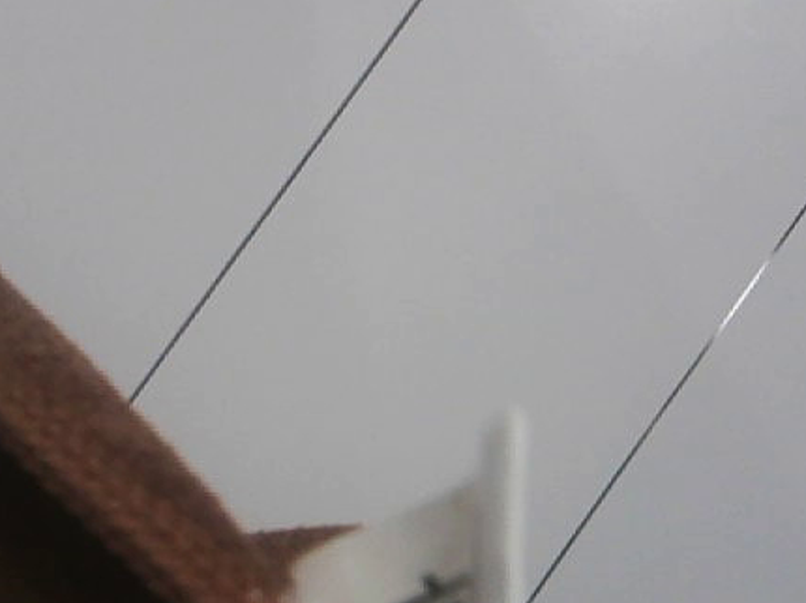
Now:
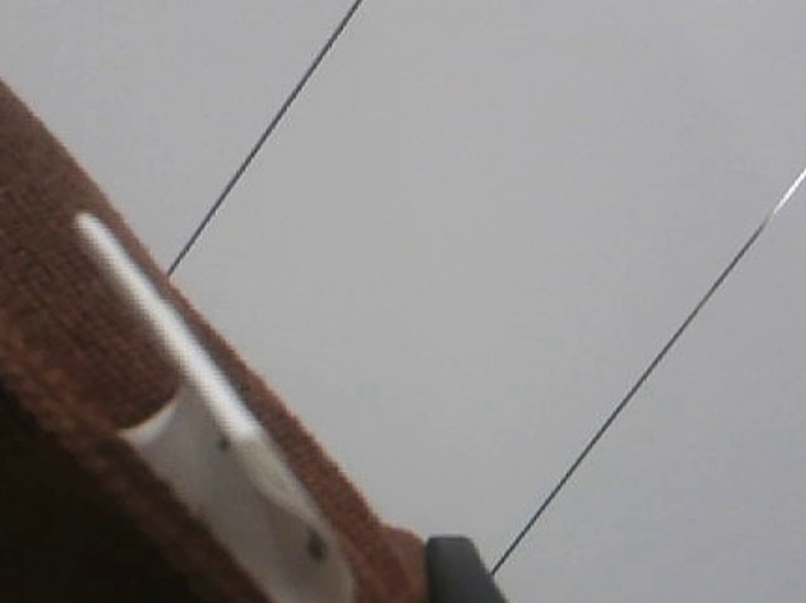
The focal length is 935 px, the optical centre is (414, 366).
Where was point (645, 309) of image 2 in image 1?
[591, 433]
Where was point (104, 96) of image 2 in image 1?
[69, 233]
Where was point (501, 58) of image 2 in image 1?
[449, 199]
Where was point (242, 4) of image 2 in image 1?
[205, 149]
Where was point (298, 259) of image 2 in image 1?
[256, 387]
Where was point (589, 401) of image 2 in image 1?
[540, 523]
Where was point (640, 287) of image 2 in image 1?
[585, 412]
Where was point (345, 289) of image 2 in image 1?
[302, 415]
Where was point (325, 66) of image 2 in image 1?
[283, 205]
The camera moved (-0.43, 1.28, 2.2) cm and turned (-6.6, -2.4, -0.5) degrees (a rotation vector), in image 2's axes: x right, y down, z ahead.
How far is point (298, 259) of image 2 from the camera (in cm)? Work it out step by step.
Same point in image 1: (256, 387)
Lens distortion: small
Corrected for the turn = (256, 387) rotated by (6.6, 2.4, 0.5) degrees = (296, 278)
Disparity in y = 278 - 259 = 19 px
Pixels from centre = 278 - 366 = -88 px
Depth = (focal length * move down - pixels from centre * move ahead) / disparity = (935 * 1.28 - (-88) * 2.2) / 19 = (1196.8 - (-193.6)) / 19 = 1390.4 / 19 = 73.2 cm
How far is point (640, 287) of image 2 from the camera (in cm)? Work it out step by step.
Same point in image 1: (585, 412)
Lens distortion: small
Corrected for the turn = (585, 412) rotated by (6.6, 2.4, 0.5) degrees = (626, 306)
Disparity in y = 306 - 287 = 19 px
Pixels from centre = 306 - 366 = -60 px
Depth = (focal length * move down - pixels from centre * move ahead) / disparity = (935 * 1.28 - (-60) * 2.2) / 19 = (1196.8 - (-132)) / 19 = 1328.8 / 19 = 69.9 cm
